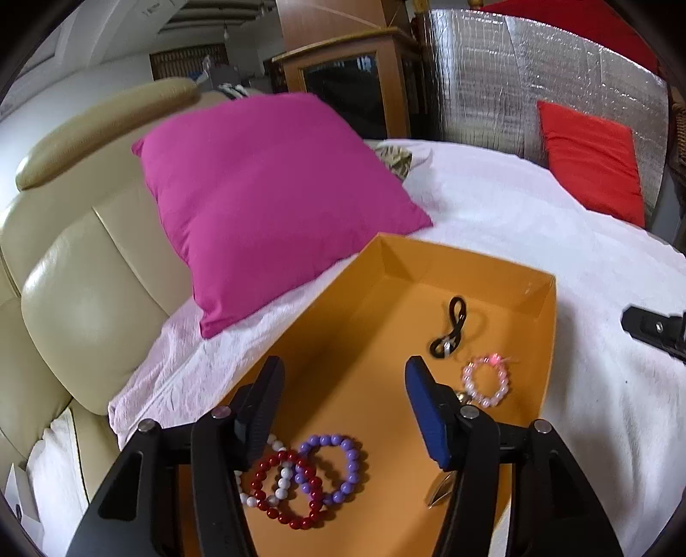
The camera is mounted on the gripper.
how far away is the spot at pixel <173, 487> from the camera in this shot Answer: 5.1 centimetres.
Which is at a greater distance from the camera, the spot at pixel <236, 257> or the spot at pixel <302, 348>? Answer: The spot at pixel <236, 257>.
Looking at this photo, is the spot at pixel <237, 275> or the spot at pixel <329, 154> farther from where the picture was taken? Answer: The spot at pixel <329, 154>.
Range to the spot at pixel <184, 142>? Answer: 27.4 centimetres.
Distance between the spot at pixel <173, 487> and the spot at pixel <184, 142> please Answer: 38.9 centimetres.
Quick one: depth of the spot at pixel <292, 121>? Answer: 33.1 centimetres.
